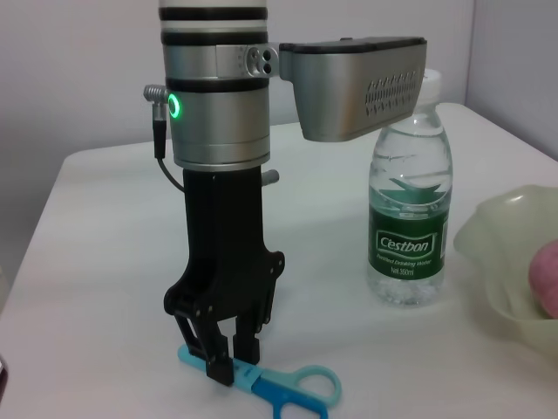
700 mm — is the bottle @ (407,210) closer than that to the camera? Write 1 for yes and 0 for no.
1
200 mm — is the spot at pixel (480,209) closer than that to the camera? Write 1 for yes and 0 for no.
0
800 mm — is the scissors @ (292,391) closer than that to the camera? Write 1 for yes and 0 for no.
1
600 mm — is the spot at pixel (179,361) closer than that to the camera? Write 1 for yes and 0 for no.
1
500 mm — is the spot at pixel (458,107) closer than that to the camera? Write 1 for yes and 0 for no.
0
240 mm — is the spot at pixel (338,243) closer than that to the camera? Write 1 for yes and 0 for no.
0
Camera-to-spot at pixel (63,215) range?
Looks like 593 mm.
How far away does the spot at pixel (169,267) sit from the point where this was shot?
It's 489 mm away.
